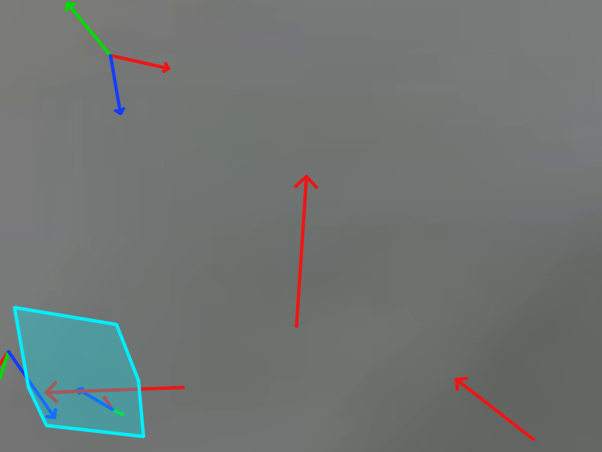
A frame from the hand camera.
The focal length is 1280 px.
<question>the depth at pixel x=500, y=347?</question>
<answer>Maybe 53.6 cm.</answer>
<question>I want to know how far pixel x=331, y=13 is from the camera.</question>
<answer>Roughly 48.5 cm.</answer>
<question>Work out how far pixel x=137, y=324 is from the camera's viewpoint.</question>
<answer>Its depth is about 49.6 cm.</answer>
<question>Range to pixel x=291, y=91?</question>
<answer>Roughly 48.9 cm.</answer>
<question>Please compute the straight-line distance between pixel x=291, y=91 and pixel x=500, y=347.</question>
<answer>Around 14.2 cm, point to point.</answer>
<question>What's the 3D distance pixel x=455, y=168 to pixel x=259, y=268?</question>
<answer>That's roughly 8.7 cm.</answer>
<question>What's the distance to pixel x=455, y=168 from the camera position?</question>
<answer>I'd say 51.2 cm.</answer>
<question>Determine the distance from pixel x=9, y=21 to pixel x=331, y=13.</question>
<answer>About 11.7 cm apart.</answer>
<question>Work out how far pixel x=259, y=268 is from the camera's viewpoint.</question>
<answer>I'd estimate 50.3 cm.</answer>
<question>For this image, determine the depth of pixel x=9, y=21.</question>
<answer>I'd estimate 46.0 cm.</answer>
